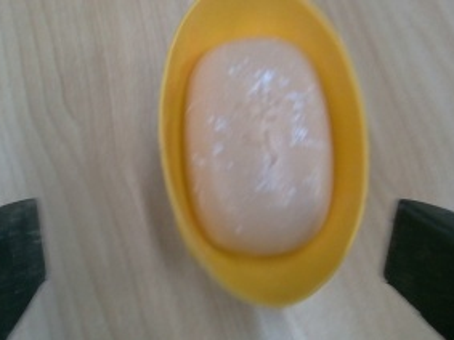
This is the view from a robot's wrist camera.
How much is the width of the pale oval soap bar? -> 5.6 centimeters.
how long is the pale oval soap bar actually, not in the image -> 8.7 centimeters.
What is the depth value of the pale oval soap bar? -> 13.2 centimeters.
